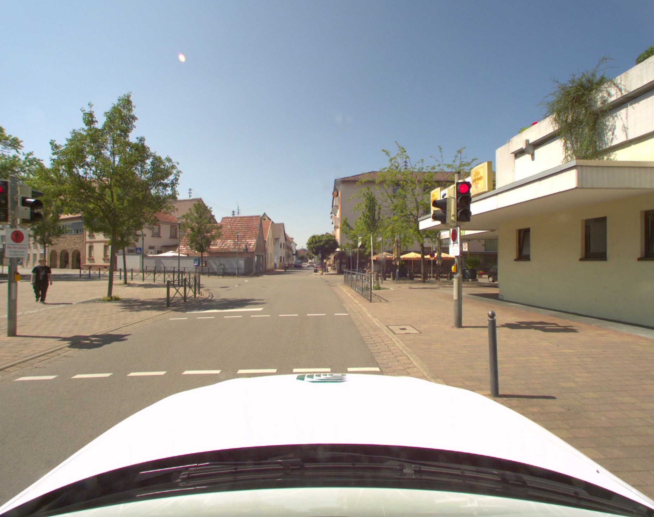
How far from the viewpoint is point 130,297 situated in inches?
523

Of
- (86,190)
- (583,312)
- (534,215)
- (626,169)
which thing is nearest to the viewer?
(626,169)

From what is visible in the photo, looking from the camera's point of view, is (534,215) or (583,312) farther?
(534,215)

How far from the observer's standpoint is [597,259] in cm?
742

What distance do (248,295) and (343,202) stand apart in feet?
92.4

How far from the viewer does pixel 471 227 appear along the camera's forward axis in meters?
12.7

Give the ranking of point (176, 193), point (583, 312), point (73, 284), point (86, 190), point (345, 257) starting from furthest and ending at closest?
point (345, 257) > point (73, 284) > point (176, 193) > point (86, 190) > point (583, 312)

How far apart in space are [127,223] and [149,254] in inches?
1434

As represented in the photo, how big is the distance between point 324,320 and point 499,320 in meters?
4.02

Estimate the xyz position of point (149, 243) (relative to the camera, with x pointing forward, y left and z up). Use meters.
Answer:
(43.29, 25.70, 2.13)

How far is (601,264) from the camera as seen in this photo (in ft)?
24.3

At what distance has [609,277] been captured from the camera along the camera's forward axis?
7203mm

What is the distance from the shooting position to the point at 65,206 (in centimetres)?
1163

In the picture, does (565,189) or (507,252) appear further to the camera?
(507,252)

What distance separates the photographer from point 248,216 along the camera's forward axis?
135 ft

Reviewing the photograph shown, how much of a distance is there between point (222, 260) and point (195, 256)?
782 cm

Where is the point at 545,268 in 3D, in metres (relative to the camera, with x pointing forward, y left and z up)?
(9.04, -6.23, -0.28)

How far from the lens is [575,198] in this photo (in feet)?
22.8

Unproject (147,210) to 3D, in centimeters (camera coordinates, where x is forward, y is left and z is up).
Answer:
(1301, 782, 205)

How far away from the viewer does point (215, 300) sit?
13118mm

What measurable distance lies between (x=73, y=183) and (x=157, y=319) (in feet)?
20.2

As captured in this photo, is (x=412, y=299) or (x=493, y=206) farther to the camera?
(x=412, y=299)

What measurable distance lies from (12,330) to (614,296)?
12915 millimetres
